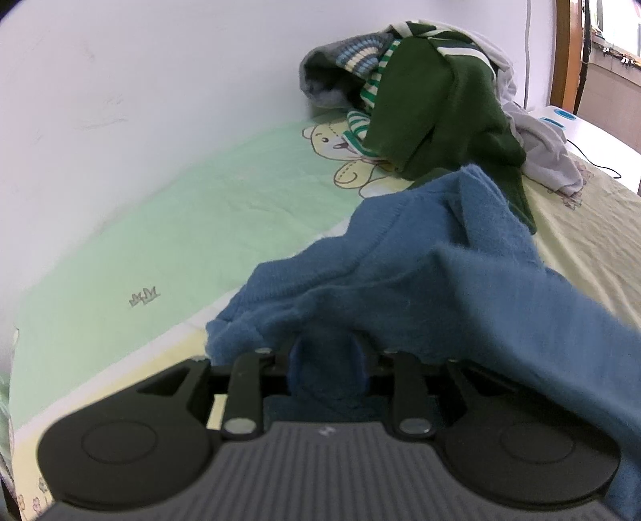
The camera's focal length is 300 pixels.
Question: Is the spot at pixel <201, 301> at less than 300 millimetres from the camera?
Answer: yes

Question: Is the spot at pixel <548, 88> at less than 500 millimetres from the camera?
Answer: no

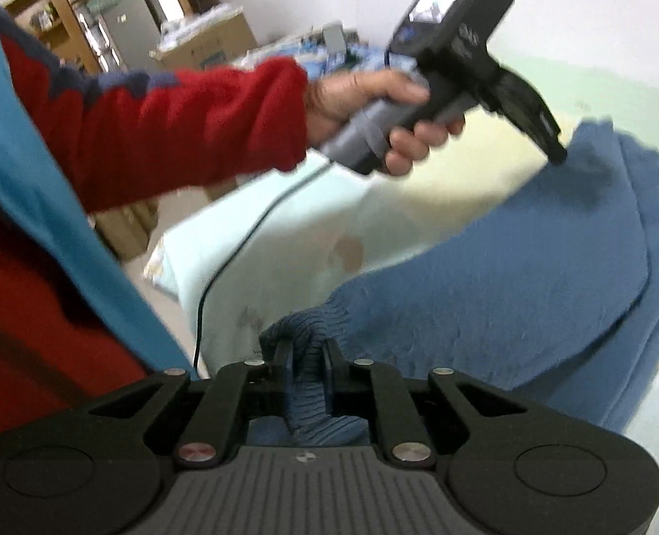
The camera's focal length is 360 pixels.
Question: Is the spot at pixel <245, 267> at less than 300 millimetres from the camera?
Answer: no

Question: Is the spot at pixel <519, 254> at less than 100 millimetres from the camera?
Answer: no

